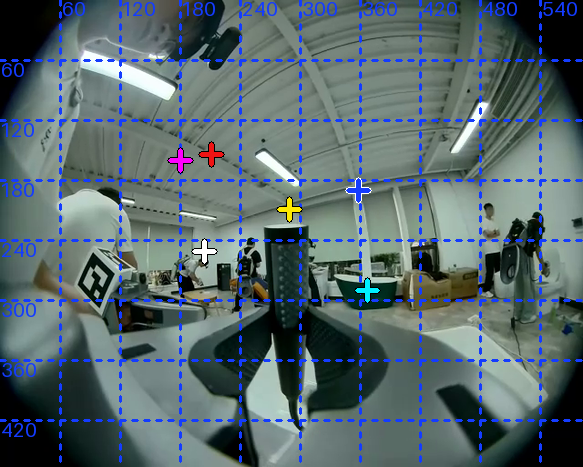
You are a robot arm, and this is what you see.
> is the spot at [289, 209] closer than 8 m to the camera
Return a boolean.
True
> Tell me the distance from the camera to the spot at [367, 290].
2.17 m.
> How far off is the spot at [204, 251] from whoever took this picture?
4.62 m.
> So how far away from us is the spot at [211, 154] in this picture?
1.78 m.
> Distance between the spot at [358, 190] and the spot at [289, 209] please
1.89 m.
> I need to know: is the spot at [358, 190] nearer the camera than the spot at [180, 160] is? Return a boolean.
False
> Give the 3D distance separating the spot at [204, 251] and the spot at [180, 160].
3.69 m.
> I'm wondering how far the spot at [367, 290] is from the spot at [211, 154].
3.45 m.
